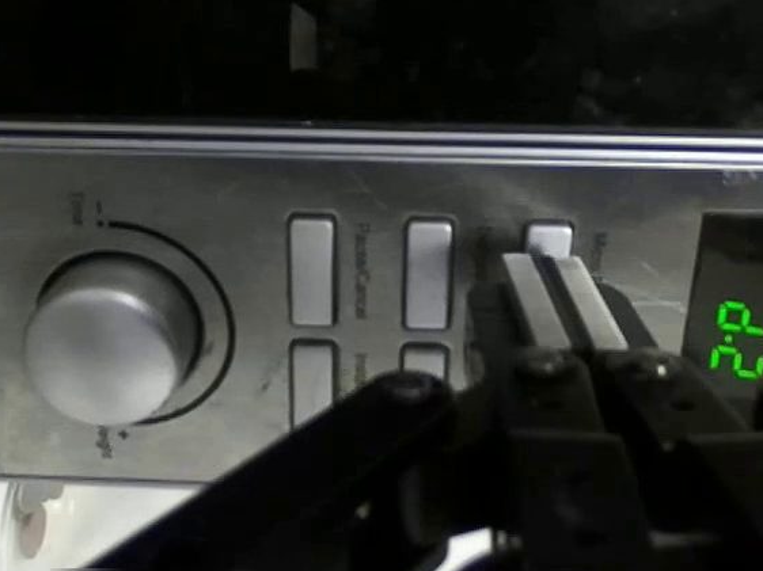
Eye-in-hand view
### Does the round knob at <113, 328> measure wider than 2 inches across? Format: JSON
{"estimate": false}

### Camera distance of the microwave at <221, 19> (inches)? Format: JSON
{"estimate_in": 6.9}

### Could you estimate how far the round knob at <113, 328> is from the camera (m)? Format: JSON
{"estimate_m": 0.185}

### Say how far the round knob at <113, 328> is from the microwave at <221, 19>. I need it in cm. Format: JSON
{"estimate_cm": 6.1}

